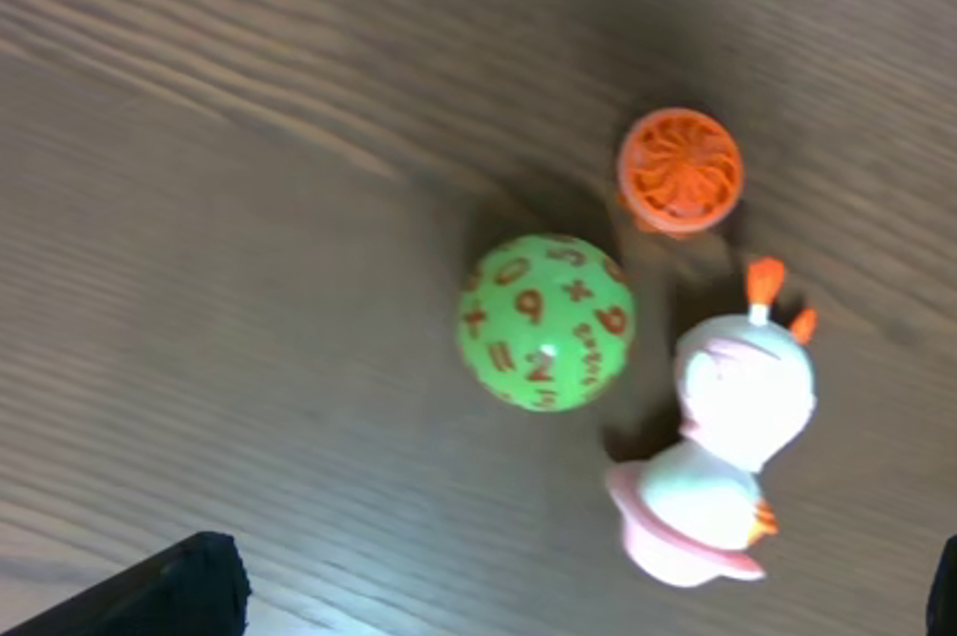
The green ball-like toy at (548, 299) lies ahead of the gripper tips, along the gripper axis, by 15 cm.
Lining my fingers up with the small orange round toy at (682, 163) takes a sideways move of 4 cm right.
The picture puts the small orange round toy at (682, 163) at a depth of 30 cm.
